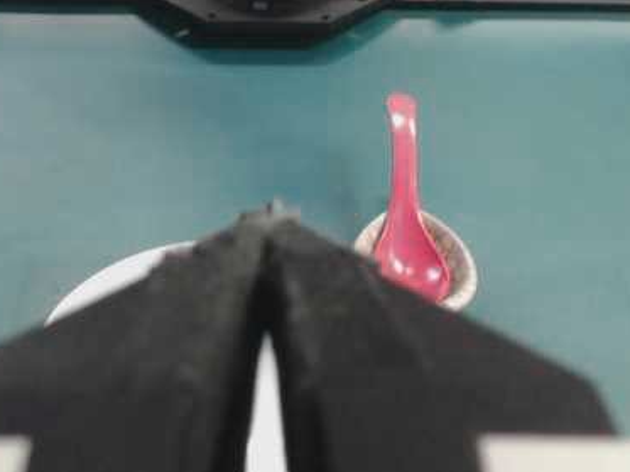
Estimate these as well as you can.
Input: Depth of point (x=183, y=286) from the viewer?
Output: ~9 centimeters.
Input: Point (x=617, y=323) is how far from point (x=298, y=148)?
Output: ~22 centimeters.
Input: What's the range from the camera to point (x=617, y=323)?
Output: ~56 centimeters.
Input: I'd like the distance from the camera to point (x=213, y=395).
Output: ~8 centimeters.
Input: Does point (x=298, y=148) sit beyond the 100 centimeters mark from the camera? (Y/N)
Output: N.
